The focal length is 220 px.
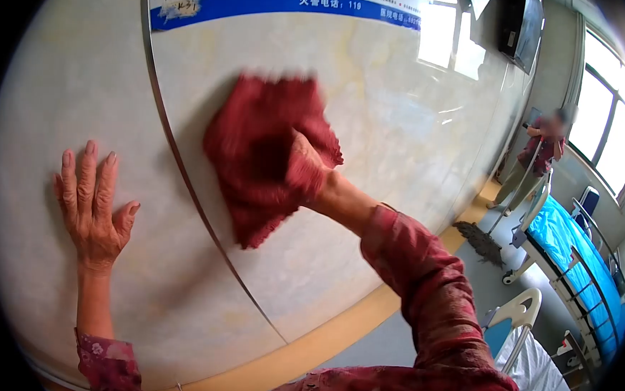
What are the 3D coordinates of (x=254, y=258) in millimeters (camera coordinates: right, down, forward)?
(-103, 111, 371)

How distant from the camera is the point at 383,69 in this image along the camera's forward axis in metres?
0.27

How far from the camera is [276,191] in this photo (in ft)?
0.82

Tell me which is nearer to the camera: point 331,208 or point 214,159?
point 214,159

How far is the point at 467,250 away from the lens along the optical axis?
1.38 metres

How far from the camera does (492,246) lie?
1.34 meters

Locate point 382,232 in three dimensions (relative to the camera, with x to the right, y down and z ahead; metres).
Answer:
(0.088, 0.047, 0.267)

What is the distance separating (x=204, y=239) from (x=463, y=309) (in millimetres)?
344

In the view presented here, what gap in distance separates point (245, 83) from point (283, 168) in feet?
0.32

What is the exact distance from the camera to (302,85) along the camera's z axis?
19.8 cm

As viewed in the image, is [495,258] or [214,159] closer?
[214,159]

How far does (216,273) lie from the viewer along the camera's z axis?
0.34m

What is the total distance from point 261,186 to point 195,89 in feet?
0.41

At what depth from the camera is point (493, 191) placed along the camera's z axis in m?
1.97

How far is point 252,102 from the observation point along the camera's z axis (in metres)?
0.19

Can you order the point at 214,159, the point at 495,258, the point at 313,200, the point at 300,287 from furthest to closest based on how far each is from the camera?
the point at 495,258, the point at 300,287, the point at 313,200, the point at 214,159

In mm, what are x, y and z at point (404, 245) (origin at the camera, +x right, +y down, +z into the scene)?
(117, 64, 258)

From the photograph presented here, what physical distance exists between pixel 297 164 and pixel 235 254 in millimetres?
199

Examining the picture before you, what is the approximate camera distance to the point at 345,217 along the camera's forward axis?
27.8 centimetres

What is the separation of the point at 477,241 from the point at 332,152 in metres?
1.78

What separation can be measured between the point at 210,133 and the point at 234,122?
0.03 meters

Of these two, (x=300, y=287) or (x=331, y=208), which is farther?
(x=300, y=287)

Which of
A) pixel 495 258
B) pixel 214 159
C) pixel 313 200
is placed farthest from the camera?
pixel 495 258
